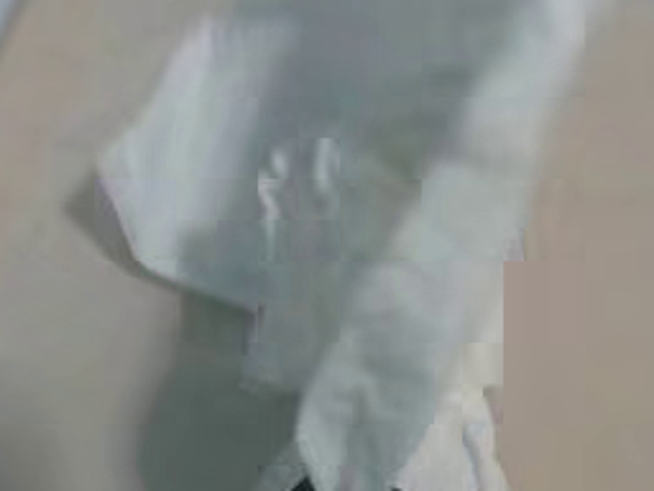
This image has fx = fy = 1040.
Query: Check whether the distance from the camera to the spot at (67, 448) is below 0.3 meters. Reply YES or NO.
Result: YES
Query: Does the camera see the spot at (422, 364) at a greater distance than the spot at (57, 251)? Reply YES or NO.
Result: NO
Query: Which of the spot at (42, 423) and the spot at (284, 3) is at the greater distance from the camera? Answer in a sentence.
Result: Seen from the camera, of the spot at (42, 423) and the spot at (284, 3) the further one is the spot at (284, 3).
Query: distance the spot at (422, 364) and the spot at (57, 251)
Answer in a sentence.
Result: Measured point to point, the spot at (422, 364) and the spot at (57, 251) are 0.078 meters apart.
